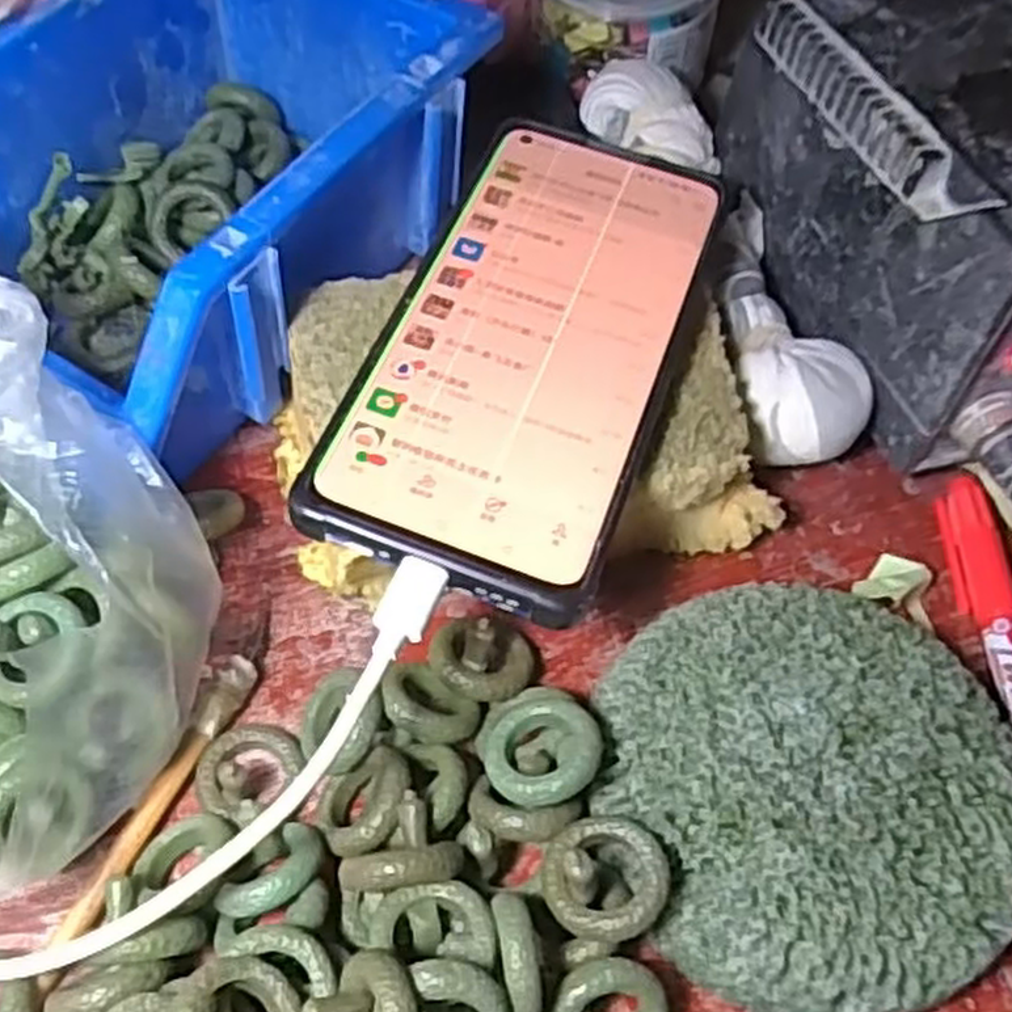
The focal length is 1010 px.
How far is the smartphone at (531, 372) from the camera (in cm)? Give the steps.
Edges: (626, 149), (448, 585)
True size parallel to the image plane ≈ 12.7 cm
Apparent size = √((626 − 448)² + (585 − 149)²) = 471 px
Distance from the camera = focal length × true size ÷ apparent size = 1010 × 12.7 ÷ 471 = 27.2 cm
